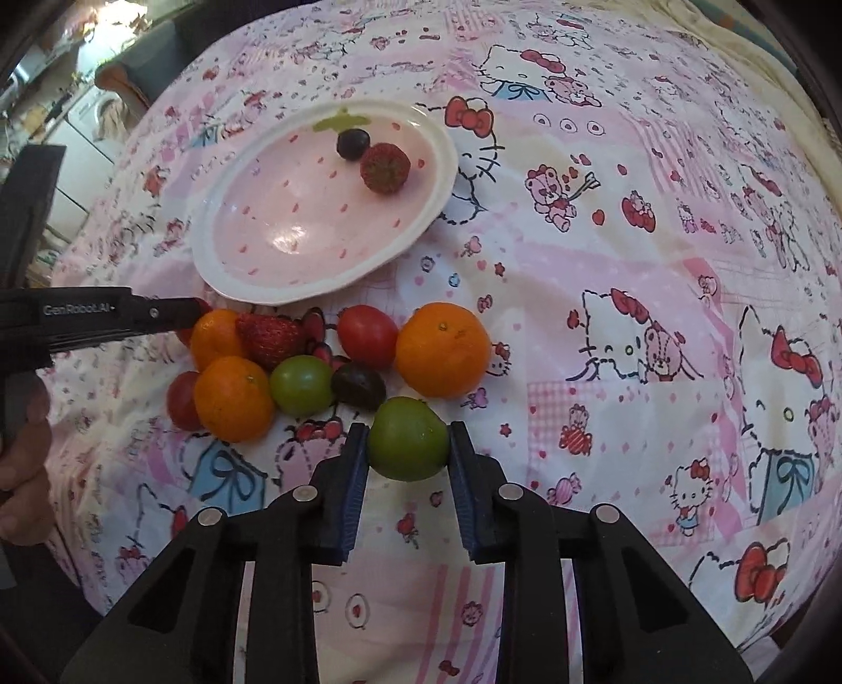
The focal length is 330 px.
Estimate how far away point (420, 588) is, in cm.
11.0
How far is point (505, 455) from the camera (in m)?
0.132
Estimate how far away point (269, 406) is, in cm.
14.9
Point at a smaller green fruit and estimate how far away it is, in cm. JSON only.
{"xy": [299, 383], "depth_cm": 14.9}
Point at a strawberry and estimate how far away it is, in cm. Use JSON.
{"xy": [270, 340], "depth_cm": 16.0}
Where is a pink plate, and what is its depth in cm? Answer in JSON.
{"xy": [290, 224], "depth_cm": 21.5}
